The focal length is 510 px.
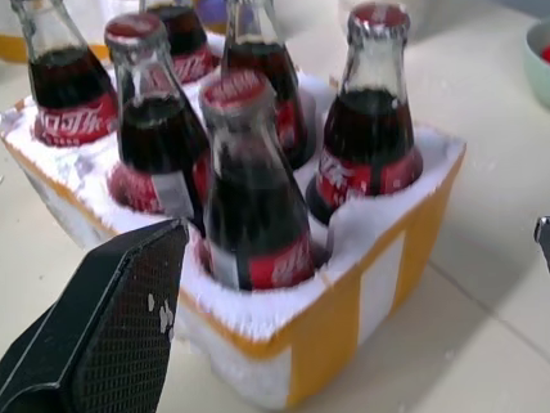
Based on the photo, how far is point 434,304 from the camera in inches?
13.17

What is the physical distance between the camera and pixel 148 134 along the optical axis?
0.245 meters

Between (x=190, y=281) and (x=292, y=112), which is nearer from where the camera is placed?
(x=190, y=281)

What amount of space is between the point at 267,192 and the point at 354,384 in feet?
0.515

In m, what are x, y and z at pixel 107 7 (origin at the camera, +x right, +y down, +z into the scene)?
(-0.166, -0.198, 0.502)

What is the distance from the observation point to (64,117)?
0.985 ft

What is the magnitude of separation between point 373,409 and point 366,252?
0.378ft

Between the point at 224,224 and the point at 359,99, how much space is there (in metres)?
0.091

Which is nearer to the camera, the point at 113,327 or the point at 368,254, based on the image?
the point at 113,327

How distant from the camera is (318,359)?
25.3 cm

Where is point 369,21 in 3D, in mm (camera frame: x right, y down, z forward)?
(42, -82, 222)

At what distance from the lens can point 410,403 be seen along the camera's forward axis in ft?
0.959

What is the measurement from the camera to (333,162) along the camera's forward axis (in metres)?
0.260

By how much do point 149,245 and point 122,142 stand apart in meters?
0.184

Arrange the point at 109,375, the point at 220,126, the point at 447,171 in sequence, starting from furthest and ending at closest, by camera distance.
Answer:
1. the point at 447,171
2. the point at 220,126
3. the point at 109,375

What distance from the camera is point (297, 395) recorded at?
26.3 centimetres

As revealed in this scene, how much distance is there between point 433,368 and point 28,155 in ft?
0.898

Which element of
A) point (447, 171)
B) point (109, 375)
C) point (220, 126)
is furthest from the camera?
point (447, 171)

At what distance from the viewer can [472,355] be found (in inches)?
12.24

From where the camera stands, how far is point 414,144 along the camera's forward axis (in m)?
0.278

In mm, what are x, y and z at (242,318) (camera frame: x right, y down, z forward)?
(-14, 46, 210)

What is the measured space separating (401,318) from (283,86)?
16.5 centimetres

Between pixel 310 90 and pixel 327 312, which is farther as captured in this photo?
pixel 310 90
